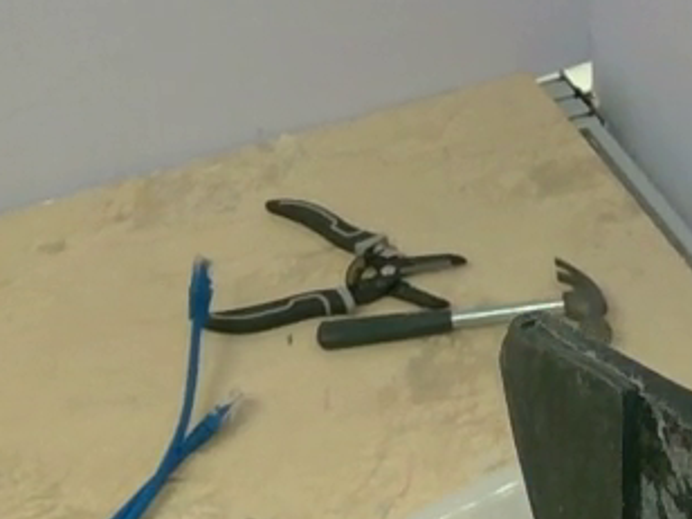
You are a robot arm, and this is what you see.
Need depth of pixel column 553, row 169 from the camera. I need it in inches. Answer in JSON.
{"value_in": 27.6}

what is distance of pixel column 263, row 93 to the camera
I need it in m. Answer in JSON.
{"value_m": 0.777}

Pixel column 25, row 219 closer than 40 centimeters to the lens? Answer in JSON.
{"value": false}

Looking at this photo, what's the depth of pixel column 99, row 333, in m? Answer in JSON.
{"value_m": 0.647}

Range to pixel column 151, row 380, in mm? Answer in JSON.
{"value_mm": 604}

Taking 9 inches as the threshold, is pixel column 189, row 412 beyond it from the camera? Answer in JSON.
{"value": true}

